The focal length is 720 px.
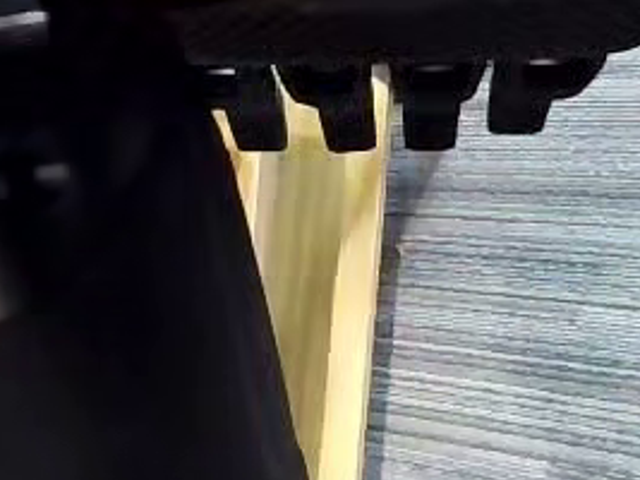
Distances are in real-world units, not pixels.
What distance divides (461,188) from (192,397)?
0.548 m

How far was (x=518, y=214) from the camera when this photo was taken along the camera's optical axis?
574mm

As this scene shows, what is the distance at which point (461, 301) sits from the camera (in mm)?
589

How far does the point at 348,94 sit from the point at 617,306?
0.483 meters

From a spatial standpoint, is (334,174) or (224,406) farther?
(334,174)

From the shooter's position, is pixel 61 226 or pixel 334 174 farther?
pixel 334 174

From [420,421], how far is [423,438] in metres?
0.014

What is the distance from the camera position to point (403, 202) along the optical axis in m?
0.616

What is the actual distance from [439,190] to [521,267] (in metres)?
0.094

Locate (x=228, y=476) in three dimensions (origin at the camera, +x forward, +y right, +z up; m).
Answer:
(0.069, -0.009, -0.023)

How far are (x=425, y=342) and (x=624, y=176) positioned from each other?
0.206m

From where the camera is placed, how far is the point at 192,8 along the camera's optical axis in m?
0.062

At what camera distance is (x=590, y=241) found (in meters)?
0.550

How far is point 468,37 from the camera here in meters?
0.067

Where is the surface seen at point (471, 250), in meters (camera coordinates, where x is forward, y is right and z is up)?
(0.589, 0.126, -0.009)

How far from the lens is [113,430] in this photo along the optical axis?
0.062m

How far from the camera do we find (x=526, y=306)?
1.860ft

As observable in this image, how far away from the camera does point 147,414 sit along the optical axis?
0.063m

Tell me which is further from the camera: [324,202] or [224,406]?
[324,202]

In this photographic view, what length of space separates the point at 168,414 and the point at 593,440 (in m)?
0.544

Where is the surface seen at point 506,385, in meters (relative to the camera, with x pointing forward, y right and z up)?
(0.569, 0.151, -0.116)
